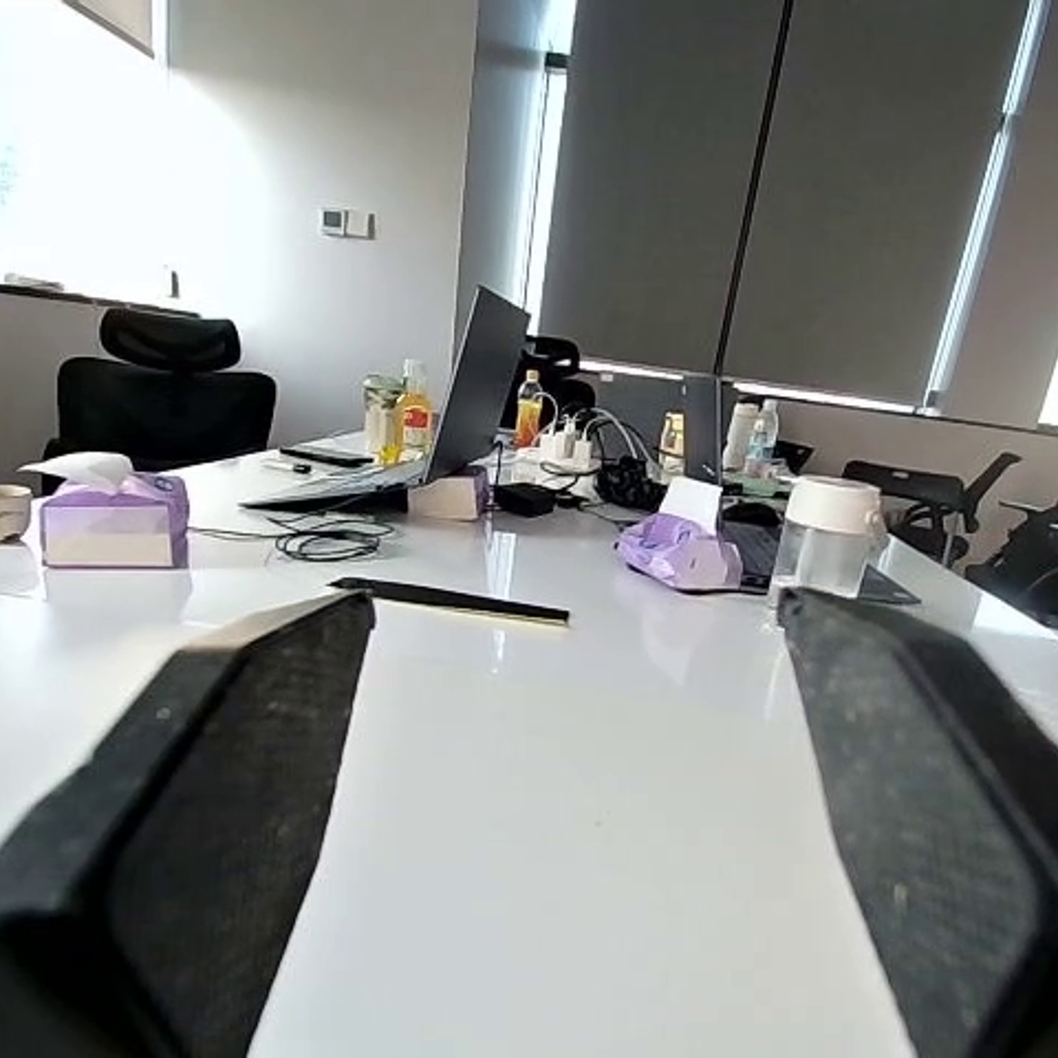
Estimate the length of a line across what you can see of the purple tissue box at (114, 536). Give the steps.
True size ~ 6.1 cm
Edge pixels: (114, 494), (114, 567)
Size in the image = 567 - 494 = 73 px
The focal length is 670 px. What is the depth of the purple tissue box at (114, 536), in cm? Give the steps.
Distance from the camera = focal length * true size / size in the image = 670 * 6.1 / 73 = 56.0 cm
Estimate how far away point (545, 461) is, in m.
1.335
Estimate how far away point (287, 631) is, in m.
0.078
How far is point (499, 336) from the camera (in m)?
0.870
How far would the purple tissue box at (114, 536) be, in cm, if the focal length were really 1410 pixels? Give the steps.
Distance from the camera = focal length * true size / size in the image = 1410 * 6.1 / 73 = 117.8 cm
